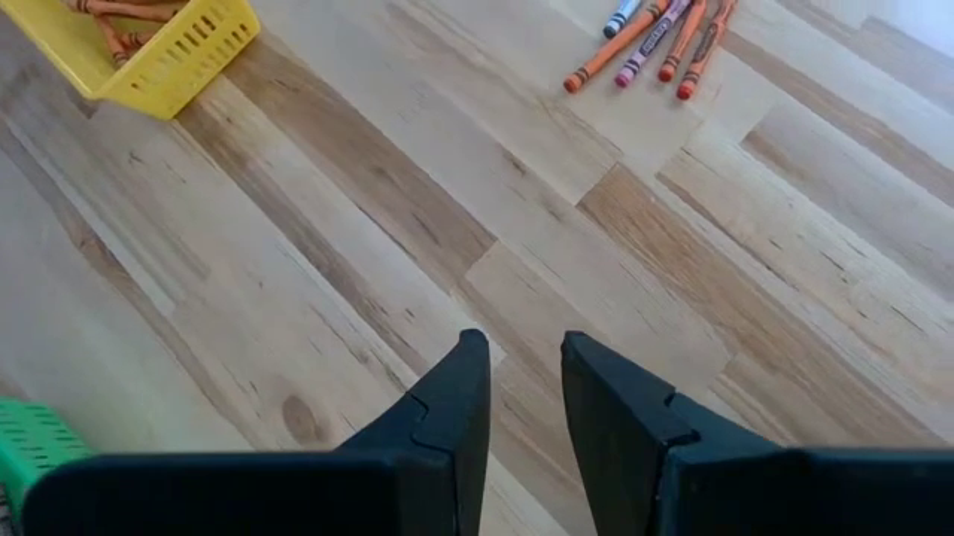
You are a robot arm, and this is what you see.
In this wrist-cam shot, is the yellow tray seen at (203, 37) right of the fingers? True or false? false
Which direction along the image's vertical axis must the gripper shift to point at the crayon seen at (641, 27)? up
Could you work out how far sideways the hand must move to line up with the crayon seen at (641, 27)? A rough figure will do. right by 8 cm
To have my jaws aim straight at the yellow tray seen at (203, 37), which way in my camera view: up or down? up
